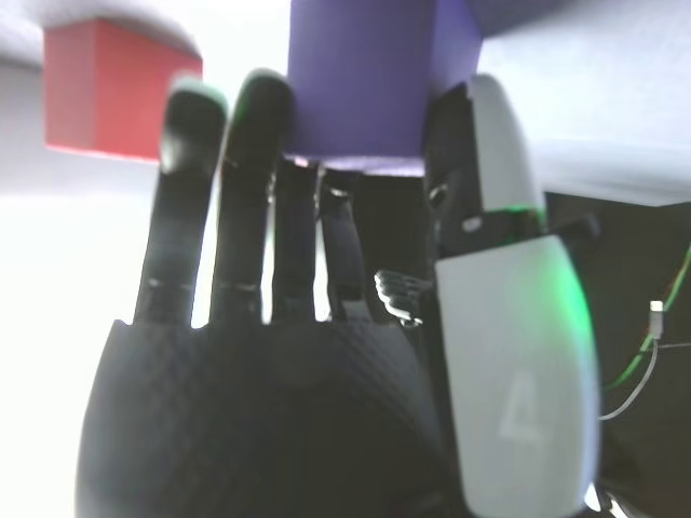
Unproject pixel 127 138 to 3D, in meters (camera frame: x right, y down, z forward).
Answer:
(-0.118, -0.075, 0.180)

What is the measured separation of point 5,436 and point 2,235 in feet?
0.75

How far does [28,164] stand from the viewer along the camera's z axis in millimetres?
313

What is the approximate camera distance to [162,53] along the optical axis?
0.19 metres

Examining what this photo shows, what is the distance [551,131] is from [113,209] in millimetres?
456

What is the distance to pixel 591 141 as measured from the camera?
0.27 metres

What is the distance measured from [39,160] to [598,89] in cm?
45.9

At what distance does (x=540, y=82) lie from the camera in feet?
0.56

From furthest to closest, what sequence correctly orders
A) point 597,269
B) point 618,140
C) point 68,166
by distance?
point 597,269, point 68,166, point 618,140

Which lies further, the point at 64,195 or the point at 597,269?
the point at 597,269

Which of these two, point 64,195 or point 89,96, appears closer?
point 89,96

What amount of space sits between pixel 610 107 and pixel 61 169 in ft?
1.55

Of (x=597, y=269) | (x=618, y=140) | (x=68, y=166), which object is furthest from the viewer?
(x=597, y=269)

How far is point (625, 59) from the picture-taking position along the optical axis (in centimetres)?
13.2

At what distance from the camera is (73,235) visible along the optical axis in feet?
1.20

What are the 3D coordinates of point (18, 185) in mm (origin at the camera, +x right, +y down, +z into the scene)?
(-315, -89, 311)

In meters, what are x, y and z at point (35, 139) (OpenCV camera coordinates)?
(-0.302, -0.134, 0.313)

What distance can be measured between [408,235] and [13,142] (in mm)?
782

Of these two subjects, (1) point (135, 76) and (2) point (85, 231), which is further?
(2) point (85, 231)

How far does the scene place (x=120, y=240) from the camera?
41.4 centimetres

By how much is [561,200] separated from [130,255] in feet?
2.92

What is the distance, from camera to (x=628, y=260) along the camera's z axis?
713mm

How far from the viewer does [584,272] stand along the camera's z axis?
80.0 cm
